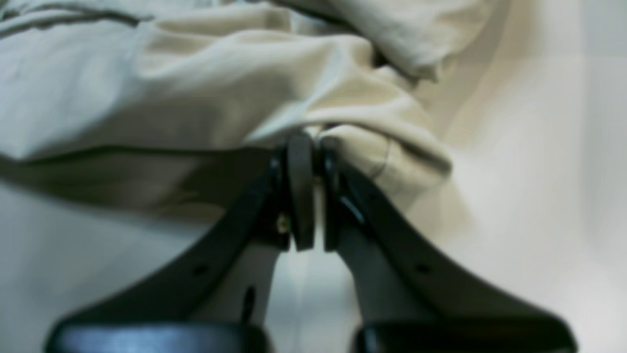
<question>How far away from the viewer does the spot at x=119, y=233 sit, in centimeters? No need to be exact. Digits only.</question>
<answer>16</answer>
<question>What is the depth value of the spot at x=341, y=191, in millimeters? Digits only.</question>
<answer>91</answer>
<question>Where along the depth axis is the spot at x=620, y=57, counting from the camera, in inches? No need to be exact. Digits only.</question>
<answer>6</answer>
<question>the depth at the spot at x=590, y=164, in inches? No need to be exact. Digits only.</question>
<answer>6</answer>
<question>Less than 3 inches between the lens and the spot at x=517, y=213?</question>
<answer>nope</answer>
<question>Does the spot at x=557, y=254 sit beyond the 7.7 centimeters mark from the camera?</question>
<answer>yep</answer>
